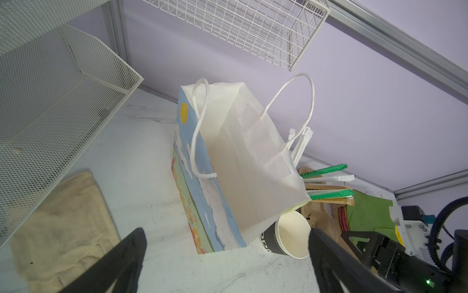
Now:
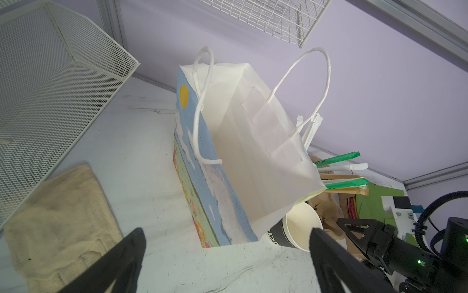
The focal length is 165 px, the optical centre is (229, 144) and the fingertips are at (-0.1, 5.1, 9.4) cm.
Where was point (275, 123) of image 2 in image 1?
[267, 138]
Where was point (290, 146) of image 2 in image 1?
[280, 160]
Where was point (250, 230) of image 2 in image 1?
[240, 237]
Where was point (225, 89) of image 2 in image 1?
[222, 105]
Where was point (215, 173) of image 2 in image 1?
[210, 185]
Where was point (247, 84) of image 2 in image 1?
[242, 101]
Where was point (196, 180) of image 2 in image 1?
[193, 189]
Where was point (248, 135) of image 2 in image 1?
[242, 146]
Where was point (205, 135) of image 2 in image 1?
[201, 150]
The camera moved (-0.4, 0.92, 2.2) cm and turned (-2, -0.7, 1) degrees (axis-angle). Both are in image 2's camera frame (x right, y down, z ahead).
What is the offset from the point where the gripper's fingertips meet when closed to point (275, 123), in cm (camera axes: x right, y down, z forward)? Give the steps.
Same point in image 1: (267, 138)
Lens distortion: small
Corrected for the turn = (267, 138) rotated by (2, 0.7, -1) degrees = (269, 132)
Disparity in y = 132 - 123 = 9 px, too small to triangulate
Depth by eye ≈ 24.9 cm
Right of the camera ≈ 7.0 cm
Down from the camera ≈ -2.9 cm
From the fingertips = (right, down, depth) - fingertips = (7.0, -2.9, 24.9) - (-0.1, 5.1, 9.4) = (7.1, -8.0, 15.5) cm
Between the fingers? no
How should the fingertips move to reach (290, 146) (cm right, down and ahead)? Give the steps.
Same point in image 1: (280, 160)
Lens distortion: small
Corrected for the turn = (280, 160) rotated by (2, 0.7, -1) degrees = (282, 153)
Disparity in x = 282 - 290 = -8 px, too small to triangulate
Depth by eye ≈ 23.4 cm
Right of the camera = (x - centre x) · depth / focal length = (290 - 229) · 23.4 / 165 = 8.7 cm
Down from the camera = (y - centre y) · depth / focal length = (146 - 144) · 23.4 / 165 = 0.3 cm
From the fingertips = (right, down, depth) - fingertips = (8.7, 0.3, 23.4) - (-0.1, 5.1, 9.4) = (8.8, -4.8, 14.0) cm
Between the fingers? no
